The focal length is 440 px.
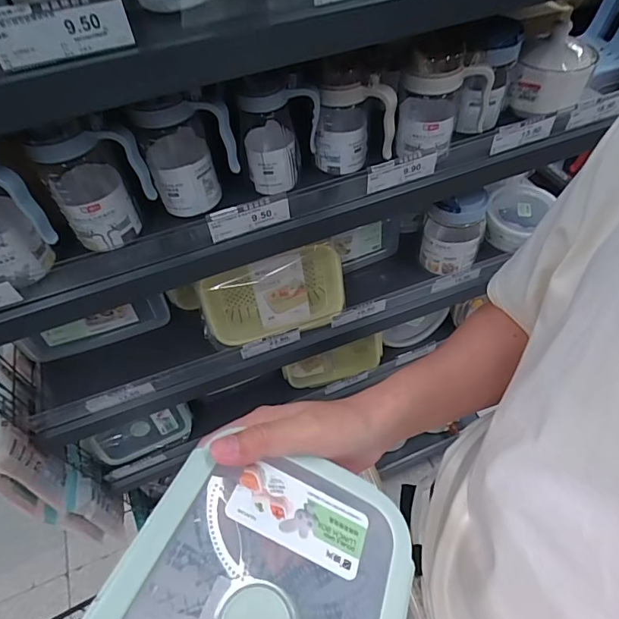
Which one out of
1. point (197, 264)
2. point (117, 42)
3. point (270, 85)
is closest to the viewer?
point (117, 42)

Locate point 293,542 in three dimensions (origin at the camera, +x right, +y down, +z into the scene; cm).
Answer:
(-0.9, 13.4, 25.6)

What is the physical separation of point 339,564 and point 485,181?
1.810ft

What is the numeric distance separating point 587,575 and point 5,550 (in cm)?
178.7

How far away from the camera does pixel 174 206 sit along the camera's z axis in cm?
55.8

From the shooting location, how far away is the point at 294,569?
0.804 feet

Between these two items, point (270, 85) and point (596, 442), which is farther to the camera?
point (270, 85)

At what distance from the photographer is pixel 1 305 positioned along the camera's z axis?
1.618 feet

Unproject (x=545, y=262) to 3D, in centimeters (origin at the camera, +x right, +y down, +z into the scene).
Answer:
(17.2, -3.5, 32.3)

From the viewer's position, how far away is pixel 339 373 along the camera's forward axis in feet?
3.158

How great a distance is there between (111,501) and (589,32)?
2535 mm

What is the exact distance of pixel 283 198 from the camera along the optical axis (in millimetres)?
543

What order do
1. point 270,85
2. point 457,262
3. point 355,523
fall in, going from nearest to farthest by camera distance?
1. point 355,523
2. point 270,85
3. point 457,262

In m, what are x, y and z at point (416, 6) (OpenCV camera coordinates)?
(0.097, -0.274, 0.402)

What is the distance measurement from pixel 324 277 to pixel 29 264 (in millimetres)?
393

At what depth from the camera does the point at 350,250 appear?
0.809 metres

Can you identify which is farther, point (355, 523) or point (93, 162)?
point (93, 162)

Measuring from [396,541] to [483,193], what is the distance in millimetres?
578

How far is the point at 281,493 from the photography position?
0.274m

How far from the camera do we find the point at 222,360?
71.8 centimetres

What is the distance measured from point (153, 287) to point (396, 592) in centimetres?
42.1

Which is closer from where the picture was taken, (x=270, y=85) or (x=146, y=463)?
(x=270, y=85)

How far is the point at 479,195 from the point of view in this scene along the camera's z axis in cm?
69.7
